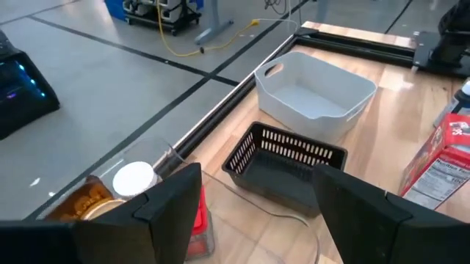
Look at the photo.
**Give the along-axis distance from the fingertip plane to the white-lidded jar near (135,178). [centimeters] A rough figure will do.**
13cm

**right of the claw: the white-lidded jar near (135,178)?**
no

